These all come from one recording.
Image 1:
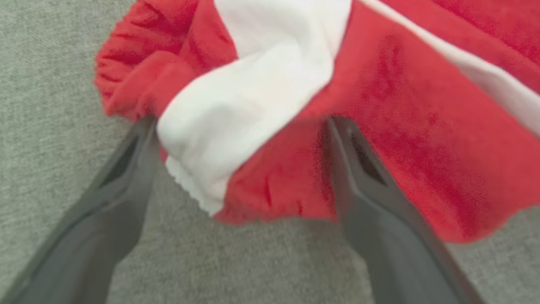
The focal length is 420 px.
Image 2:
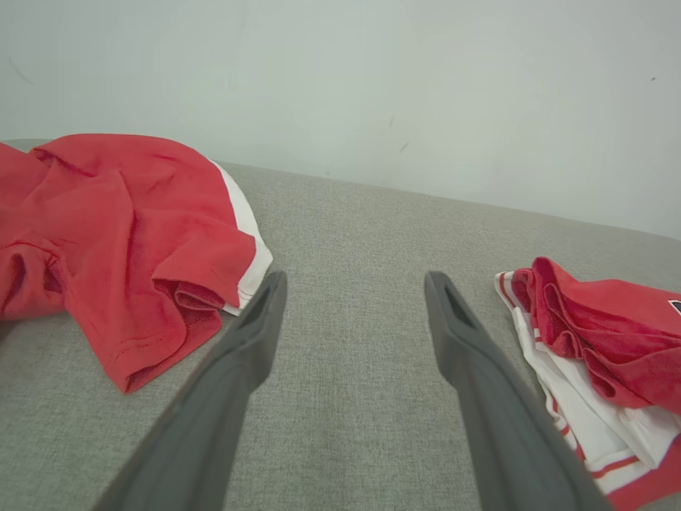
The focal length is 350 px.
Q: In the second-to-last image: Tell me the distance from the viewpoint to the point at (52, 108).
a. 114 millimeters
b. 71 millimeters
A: a
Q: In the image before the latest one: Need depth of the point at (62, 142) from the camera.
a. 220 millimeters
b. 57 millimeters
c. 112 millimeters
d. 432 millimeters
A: c
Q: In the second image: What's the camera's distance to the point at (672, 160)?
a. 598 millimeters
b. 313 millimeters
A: a
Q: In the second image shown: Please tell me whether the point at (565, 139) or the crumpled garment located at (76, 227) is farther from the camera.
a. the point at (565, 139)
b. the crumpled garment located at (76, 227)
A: a
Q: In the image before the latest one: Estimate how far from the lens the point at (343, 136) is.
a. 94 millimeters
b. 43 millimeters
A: a
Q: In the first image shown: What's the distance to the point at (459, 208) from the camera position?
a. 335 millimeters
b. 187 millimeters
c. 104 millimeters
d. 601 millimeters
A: c
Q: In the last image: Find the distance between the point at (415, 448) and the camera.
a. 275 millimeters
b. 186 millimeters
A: b
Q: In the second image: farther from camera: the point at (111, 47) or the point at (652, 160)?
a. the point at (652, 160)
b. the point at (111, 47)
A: a
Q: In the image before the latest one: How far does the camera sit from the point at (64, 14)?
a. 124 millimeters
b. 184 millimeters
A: a
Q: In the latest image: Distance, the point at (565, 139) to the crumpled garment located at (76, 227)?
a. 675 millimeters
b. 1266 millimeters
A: a
